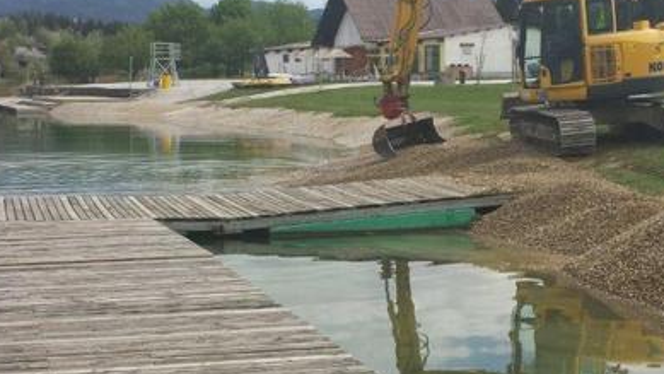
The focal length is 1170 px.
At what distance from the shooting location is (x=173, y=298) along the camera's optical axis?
10.7 meters

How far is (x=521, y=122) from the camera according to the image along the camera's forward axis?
78.0 feet

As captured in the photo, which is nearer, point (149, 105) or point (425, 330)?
point (425, 330)

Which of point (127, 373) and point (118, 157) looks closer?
point (127, 373)

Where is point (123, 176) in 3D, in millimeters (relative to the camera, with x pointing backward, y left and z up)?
(-28883, 5104, 252)

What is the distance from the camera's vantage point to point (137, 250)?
44.5ft

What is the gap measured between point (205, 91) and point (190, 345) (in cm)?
6235

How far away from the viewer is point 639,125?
23.8m

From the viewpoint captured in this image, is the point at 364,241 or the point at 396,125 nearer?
the point at 364,241

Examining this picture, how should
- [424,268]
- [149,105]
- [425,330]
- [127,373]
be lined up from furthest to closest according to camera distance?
1. [149,105]
2. [424,268]
3. [425,330]
4. [127,373]

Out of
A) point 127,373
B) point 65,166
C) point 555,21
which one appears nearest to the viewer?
point 127,373

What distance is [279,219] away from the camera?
17.7 metres

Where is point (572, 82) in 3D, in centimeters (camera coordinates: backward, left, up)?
(-2227, -462, 200)

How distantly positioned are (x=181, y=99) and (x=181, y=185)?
42301mm

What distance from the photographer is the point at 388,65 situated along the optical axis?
2627 centimetres

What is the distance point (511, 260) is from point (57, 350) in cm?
824

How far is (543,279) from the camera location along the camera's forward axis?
14.2 meters

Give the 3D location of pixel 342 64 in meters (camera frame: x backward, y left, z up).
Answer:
(-75.41, -0.67, 7.93)

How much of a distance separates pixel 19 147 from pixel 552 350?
1265 inches

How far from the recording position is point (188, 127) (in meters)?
51.7

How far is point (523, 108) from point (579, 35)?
2.05 metres

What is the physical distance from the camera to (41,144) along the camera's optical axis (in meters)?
41.7

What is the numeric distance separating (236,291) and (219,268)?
131 cm
